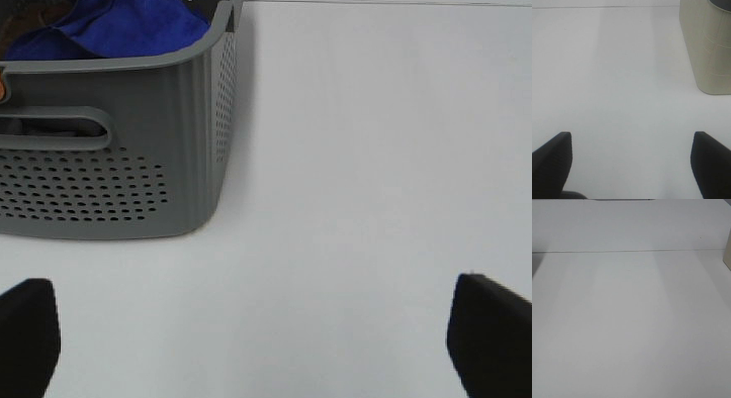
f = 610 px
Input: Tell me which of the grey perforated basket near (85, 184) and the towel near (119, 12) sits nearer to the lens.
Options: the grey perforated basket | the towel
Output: the grey perforated basket
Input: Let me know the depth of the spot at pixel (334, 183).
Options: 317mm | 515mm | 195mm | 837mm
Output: 515mm
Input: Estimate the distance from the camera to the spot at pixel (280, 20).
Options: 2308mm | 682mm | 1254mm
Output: 682mm
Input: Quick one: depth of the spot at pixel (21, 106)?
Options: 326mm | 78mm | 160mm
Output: 326mm
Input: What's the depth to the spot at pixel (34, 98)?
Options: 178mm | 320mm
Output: 320mm
